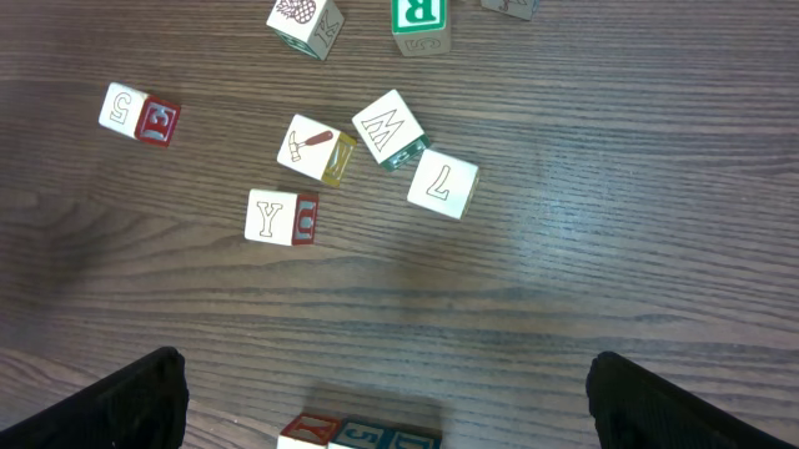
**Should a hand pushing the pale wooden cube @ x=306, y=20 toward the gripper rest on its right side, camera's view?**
No.

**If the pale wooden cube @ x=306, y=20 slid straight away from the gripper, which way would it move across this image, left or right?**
Left.

